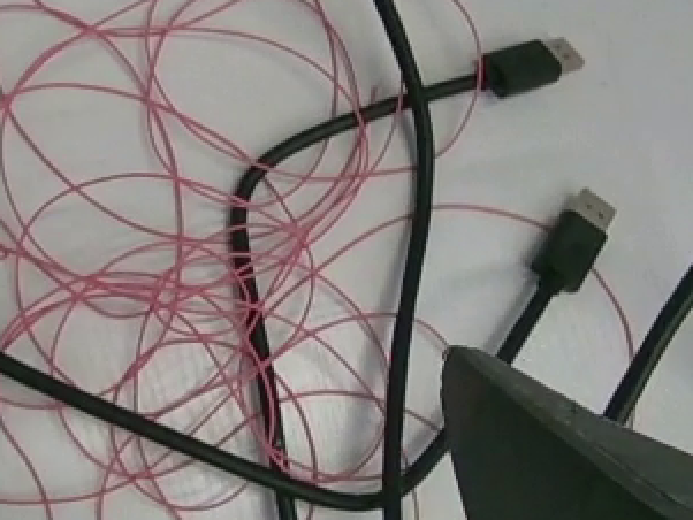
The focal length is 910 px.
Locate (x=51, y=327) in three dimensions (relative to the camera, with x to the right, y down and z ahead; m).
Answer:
(-0.102, 0.024, 0.303)

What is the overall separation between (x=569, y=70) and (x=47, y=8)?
21.1 centimetres

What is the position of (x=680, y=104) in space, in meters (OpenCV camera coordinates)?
(0.139, -0.066, 0.409)

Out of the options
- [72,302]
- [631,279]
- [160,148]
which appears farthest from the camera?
[631,279]

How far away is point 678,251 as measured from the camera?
15.45 inches

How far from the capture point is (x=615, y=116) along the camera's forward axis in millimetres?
397

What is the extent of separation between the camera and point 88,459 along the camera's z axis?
29.9 cm

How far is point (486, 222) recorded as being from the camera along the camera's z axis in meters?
0.37

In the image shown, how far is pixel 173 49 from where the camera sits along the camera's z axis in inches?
13.35

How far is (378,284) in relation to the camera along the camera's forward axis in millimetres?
347

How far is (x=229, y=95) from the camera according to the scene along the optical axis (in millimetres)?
343

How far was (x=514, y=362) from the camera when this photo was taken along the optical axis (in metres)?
0.36

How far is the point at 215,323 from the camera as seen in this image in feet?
1.06

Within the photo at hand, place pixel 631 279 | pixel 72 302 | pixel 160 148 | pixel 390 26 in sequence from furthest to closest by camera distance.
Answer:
pixel 631 279
pixel 390 26
pixel 160 148
pixel 72 302

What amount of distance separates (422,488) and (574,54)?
0.19 m

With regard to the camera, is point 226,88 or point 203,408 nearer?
point 203,408

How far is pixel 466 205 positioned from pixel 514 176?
0.03 meters

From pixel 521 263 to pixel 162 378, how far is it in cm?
14.8

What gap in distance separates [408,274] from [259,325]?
0.06 metres

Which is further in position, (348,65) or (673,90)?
(673,90)

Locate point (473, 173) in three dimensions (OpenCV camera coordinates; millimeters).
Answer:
(49, -34, 370)

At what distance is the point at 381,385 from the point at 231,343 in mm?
58

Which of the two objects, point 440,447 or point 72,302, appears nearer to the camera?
point 72,302
